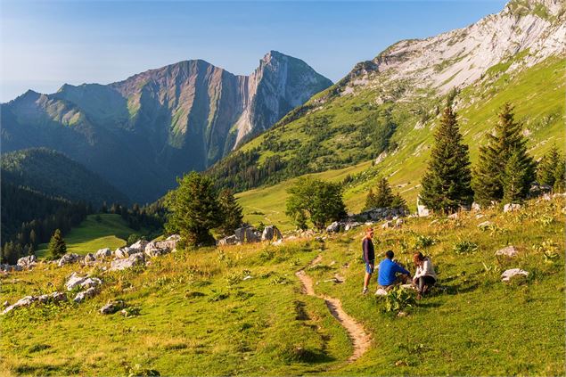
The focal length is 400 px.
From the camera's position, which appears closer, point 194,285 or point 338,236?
point 194,285

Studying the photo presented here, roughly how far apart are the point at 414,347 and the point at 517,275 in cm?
858

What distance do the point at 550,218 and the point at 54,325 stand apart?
111 ft

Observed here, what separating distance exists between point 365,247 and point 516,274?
8.16 meters

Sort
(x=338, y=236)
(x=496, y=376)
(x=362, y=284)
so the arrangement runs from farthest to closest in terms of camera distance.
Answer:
1. (x=338, y=236)
2. (x=362, y=284)
3. (x=496, y=376)

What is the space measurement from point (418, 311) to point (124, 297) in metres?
23.2

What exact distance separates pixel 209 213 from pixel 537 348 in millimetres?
41493

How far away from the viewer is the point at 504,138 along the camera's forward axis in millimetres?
72438

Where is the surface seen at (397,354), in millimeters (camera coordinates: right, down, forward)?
(4465, 6488, 15484)

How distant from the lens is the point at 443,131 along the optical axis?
77.1m

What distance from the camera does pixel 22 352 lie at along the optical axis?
70.1 feet

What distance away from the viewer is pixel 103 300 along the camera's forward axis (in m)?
31.1

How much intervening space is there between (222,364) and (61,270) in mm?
39713

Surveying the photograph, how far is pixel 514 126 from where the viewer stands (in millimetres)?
72312

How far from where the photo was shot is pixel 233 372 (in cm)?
1562

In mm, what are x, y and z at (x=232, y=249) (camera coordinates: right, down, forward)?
(-5871, 7004, 45719)

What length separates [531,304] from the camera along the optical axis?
58.6 ft

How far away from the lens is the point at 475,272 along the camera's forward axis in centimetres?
2247

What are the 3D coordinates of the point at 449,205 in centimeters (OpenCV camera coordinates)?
(3010, 306, 7144)

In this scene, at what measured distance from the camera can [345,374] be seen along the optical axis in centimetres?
1426

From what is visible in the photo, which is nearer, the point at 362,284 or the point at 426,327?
the point at 426,327

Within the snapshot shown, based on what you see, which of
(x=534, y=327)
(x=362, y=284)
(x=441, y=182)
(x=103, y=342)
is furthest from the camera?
(x=441, y=182)

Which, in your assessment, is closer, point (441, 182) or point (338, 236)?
point (338, 236)
